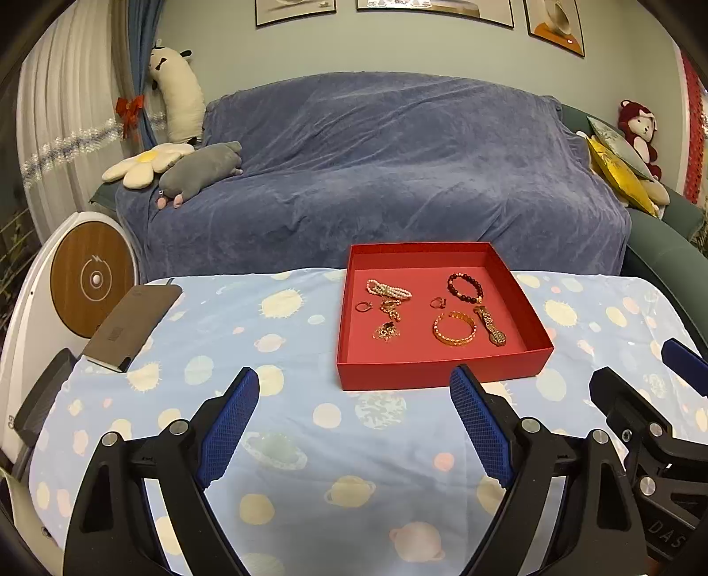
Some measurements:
Operator: What's the camera's distance to the surface at (239,192)? (Unit: centimetres) Leave out the unit.
Robot: 90.6
Operator: For this image, is the camera closer to the surface at (255,337) or not, when compared with the surface at (448,137)? Yes or no?
Robot: yes
Operator: Say how far the surface at (428,225) is from the surface at (239,192). (Unit: centimetres) Leave out the unit.
Robot: 68.8
Operator: How far does the camera sit from the surface at (502,129)? (Unit: centimetres) Leave out the unit.
Robot: 101.4
Operator: How far is the surface at (206,147) located from the surface at (502,129)? (Unit: centimetres) Leave out the unit.
Robot: 141.9
Operator: need distance the surface at (373,276) to the surface at (255,337)
(Unit: centimetres) Leave out the unit.
Robot: 21.3
